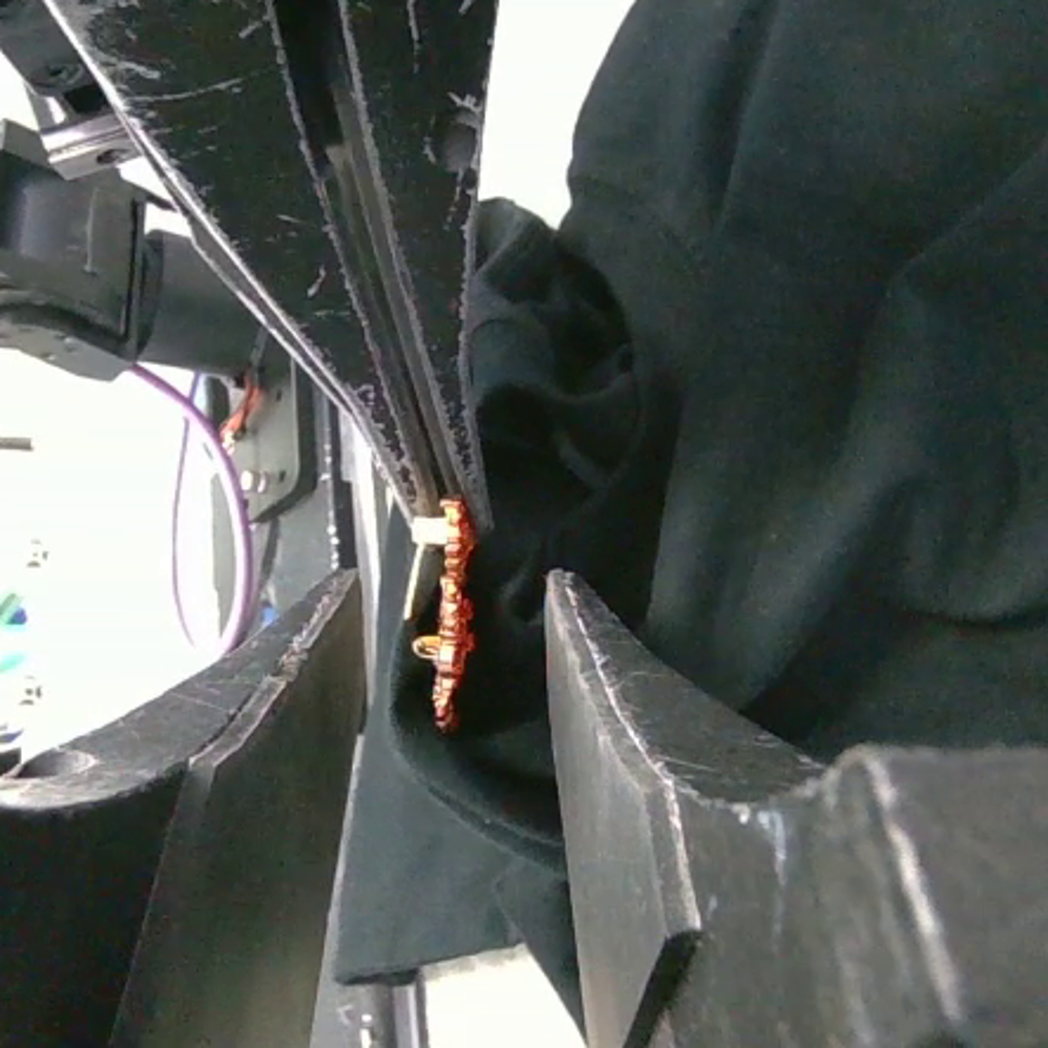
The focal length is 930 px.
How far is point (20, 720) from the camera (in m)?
0.796
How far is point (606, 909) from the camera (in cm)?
7.9
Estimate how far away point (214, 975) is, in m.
0.073
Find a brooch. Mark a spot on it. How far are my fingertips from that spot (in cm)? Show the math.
Where the fingertips would meet: at (452, 591), depth ~ 14.9 cm
Brooch: at (445, 623), depth ~ 15.5 cm
Ahead = object depth - fingertip depth = 15.5 - 14.9 = 0.6 cm
Right of the fingertips ~ -0.1 cm
Down from the fingertips ~ 0.6 cm
Straight-line distance = sqrt(ahead**2 + right**2 + down**2) = sqrt(0.6**2 + (-0.1)**2 + 0.6**2) = 0.9 cm
